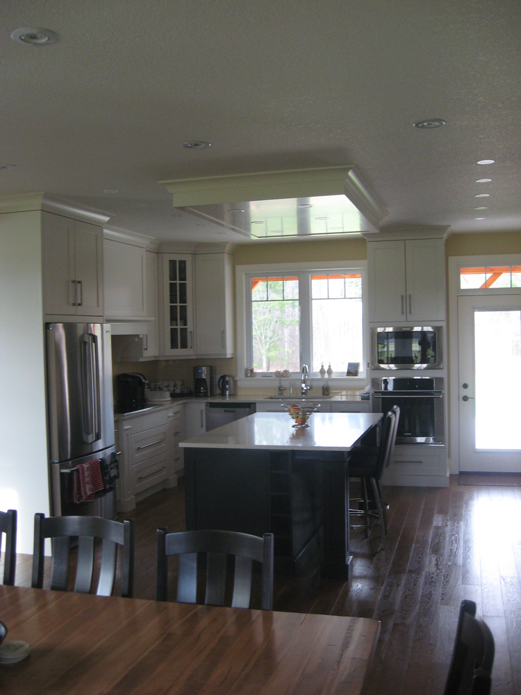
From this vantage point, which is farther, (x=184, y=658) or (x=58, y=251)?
(x=58, y=251)

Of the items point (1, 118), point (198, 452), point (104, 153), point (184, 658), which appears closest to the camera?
point (184, 658)

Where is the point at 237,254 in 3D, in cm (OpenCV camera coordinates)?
(-27, -109, 752)

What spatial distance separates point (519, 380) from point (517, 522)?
81.1 inches

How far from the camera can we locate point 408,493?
6211 mm

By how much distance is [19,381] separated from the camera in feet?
15.2

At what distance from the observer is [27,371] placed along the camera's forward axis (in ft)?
15.1

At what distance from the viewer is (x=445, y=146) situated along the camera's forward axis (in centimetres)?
351

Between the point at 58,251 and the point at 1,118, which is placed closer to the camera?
the point at 1,118

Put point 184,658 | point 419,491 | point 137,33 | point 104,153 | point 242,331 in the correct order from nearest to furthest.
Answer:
point 184,658, point 137,33, point 104,153, point 419,491, point 242,331

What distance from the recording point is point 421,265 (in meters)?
6.49

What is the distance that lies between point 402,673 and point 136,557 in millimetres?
2267

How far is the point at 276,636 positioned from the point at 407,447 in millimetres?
4957

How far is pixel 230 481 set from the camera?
163 inches

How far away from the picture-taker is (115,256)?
610 cm

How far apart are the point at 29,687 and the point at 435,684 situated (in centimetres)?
198

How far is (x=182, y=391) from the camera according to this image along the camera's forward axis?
746cm

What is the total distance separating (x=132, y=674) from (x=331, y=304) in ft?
19.7

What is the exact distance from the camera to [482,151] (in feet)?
12.0

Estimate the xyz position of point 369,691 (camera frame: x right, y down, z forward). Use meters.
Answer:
(0.48, 1.52, 2.81)

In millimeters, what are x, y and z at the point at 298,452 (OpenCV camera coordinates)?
(243, 676, 4098)

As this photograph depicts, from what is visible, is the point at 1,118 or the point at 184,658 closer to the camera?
the point at 184,658

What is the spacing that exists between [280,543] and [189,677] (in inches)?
101
